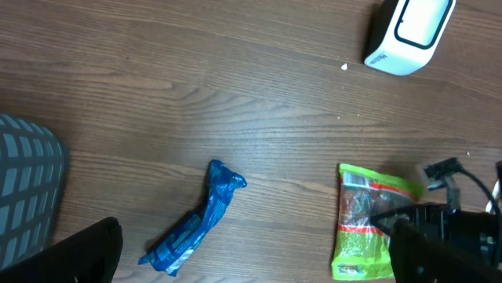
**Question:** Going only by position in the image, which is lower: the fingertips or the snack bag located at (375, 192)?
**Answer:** In the image, the fingertips appear lower than the snack bag located at (375, 192).

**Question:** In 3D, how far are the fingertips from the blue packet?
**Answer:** approx 0.30 metres

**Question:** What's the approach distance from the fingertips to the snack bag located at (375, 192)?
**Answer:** 0.28 metres or so.

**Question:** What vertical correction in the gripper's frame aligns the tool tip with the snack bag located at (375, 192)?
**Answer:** You'd move 0.20 metres down.

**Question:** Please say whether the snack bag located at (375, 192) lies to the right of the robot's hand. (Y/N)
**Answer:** Y

